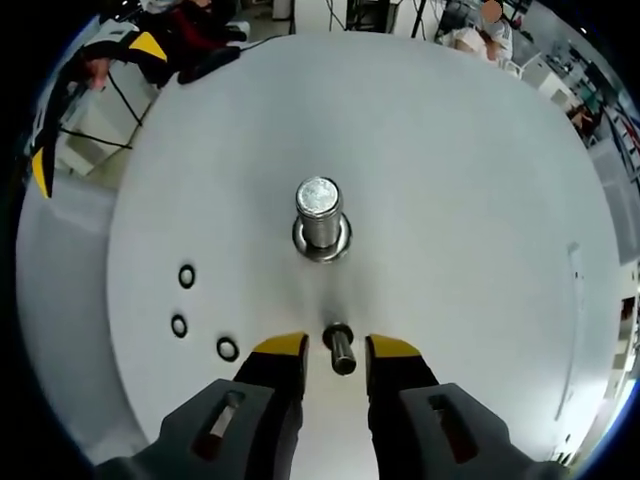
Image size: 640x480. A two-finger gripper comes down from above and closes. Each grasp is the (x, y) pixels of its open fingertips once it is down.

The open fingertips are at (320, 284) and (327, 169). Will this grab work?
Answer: Yes

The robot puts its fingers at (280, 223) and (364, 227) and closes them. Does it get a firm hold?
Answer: Yes

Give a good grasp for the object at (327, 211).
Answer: [[283, 229], [360, 221]]

